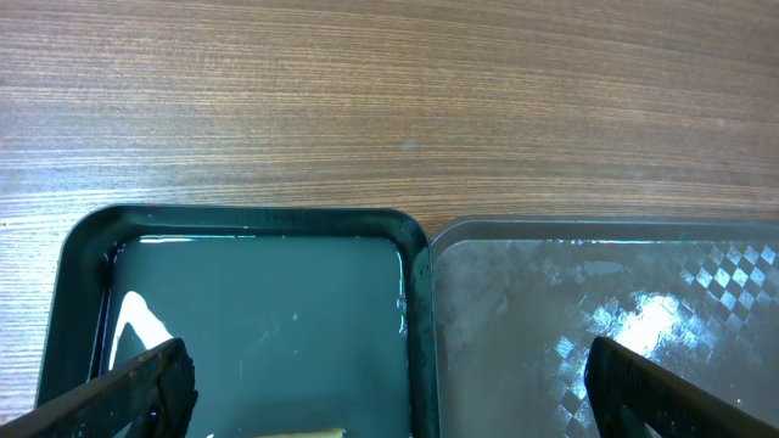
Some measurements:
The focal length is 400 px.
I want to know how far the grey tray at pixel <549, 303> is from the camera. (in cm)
27.3 cm
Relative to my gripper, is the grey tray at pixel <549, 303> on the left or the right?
right
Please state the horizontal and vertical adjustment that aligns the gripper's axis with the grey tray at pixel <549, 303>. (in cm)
right 11.0 cm / down 10.0 cm
